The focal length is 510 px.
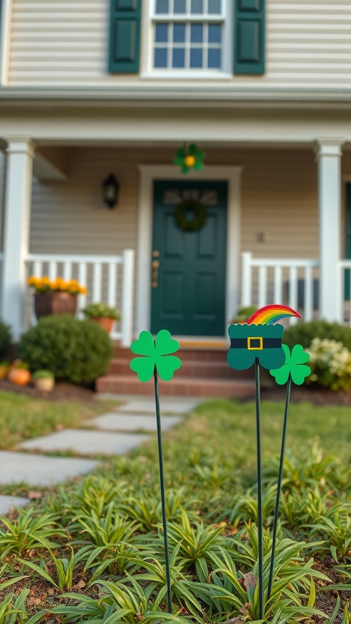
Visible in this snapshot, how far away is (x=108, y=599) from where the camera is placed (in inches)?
47.6

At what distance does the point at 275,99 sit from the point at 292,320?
2564 millimetres

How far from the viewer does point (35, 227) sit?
25.2 feet

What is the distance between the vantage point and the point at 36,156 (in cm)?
670

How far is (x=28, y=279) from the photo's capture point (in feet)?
20.0

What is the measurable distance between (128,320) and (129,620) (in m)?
5.13

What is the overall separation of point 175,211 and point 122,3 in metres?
2.68

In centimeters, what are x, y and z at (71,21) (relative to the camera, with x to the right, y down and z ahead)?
(-131, -368, 646)

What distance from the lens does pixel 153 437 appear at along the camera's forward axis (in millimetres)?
3510

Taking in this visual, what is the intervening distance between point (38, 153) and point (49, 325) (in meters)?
2.52

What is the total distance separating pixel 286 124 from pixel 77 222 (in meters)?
3.36

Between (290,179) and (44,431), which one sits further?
(290,179)

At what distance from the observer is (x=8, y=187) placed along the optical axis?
20.0ft

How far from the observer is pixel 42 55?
6473 mm

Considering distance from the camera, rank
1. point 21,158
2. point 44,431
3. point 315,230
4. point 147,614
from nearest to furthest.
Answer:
point 147,614
point 44,431
point 21,158
point 315,230

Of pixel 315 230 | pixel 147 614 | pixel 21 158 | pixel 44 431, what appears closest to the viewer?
pixel 147 614

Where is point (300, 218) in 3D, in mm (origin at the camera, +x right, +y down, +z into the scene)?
(1806, -1356, 7414)

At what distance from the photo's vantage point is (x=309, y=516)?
69.7 inches

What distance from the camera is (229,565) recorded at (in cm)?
134

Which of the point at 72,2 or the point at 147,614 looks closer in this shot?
the point at 147,614

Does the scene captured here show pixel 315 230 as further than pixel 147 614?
Yes

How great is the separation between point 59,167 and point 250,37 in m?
3.08

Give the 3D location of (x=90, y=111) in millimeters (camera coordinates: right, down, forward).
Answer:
(-1008, -2374, 6066)
